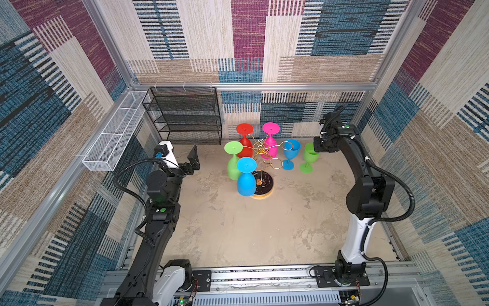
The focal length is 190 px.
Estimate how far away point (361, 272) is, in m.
0.660
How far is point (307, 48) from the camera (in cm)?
83.8
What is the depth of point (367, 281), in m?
0.739
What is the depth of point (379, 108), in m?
0.951
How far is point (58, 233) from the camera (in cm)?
58.0
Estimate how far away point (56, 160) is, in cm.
57.9
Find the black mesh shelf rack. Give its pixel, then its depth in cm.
(186, 115), 111.8 cm
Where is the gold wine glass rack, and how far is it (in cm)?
(264, 180), 103.0 cm
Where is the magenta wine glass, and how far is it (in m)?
(270, 128), 0.851 m
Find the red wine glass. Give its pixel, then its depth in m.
(245, 129), 0.849 m
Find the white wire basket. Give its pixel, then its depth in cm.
(102, 157), 70.2 cm
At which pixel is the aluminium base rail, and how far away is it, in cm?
(259, 285), 74.2 cm
